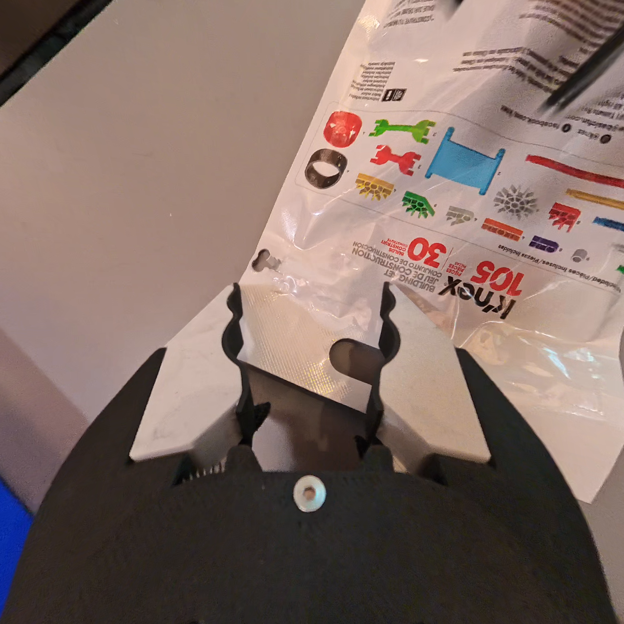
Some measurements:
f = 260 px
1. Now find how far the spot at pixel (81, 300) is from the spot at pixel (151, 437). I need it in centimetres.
I get 15.0 cm.
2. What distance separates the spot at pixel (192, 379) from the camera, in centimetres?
It's 7.8 cm away.
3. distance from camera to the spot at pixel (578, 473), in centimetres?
It's roughly 13.5 cm from the lens.
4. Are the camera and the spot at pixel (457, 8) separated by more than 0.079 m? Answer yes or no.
yes
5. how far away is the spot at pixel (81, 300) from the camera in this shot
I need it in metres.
Somewhere near 0.162 m.
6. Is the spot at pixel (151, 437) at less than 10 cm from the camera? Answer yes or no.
yes
